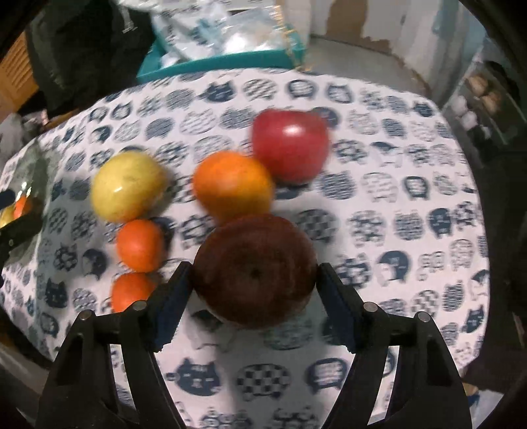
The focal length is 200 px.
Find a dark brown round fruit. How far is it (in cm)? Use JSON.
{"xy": [255, 268], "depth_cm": 9.4}
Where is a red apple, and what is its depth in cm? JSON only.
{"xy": [290, 140], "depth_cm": 13.8}
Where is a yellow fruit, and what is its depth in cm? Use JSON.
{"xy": [130, 182], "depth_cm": 13.7}
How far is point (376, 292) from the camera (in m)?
0.150
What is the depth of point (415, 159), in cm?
18.8
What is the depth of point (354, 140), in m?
0.207
